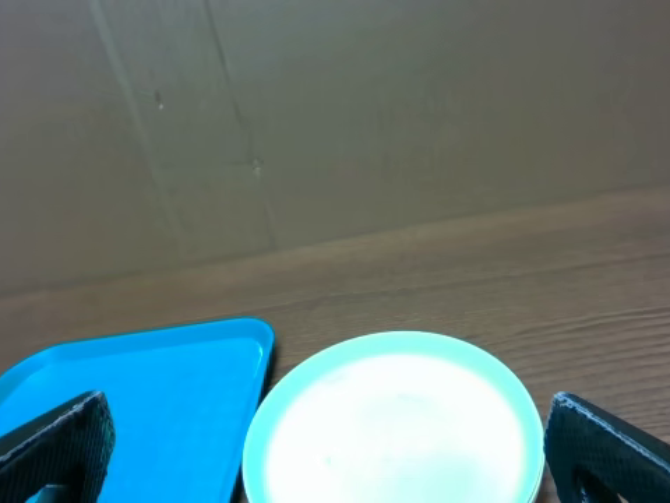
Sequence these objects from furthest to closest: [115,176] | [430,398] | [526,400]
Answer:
[115,176]
[430,398]
[526,400]

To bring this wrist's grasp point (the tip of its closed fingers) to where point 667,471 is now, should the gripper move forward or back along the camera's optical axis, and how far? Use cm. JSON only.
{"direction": "back", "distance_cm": 3.2}

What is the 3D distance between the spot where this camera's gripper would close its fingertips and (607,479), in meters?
0.051

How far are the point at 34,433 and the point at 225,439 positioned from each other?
0.298 meters

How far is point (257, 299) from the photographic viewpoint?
1.769ft

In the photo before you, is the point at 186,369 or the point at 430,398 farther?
the point at 186,369

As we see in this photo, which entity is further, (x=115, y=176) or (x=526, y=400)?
(x=115, y=176)

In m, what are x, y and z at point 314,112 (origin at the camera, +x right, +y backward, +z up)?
(-0.026, -0.573, 0.176)

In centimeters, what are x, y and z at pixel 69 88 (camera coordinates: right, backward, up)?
(-34.9, -58.3, 21.4)

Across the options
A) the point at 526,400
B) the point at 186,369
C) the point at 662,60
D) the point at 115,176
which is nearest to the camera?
the point at 526,400

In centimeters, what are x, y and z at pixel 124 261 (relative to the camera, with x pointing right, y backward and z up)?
(-32.7, -69.8, -1.6)

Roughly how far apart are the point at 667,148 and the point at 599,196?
0.093 meters

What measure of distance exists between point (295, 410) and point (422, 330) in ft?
0.467

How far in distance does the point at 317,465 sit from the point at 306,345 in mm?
147

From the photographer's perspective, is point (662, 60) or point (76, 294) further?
point (76, 294)

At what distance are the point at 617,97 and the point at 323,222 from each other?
394 millimetres

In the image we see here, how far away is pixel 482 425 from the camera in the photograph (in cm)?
30.2

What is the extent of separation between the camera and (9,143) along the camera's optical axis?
2.052ft

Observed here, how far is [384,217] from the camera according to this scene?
0.629m

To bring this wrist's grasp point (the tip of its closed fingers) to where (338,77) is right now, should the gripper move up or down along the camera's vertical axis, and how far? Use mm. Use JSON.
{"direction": "up", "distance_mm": 247}

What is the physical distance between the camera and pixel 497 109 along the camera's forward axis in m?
0.555

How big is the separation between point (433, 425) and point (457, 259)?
9.84 inches

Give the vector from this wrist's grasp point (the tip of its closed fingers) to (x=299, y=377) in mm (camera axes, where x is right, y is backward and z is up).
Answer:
(-26, -261, -65)

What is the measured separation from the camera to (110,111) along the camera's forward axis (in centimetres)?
59.2

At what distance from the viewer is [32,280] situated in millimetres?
731

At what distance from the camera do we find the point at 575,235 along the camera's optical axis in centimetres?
50.9

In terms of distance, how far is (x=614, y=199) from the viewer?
568 mm
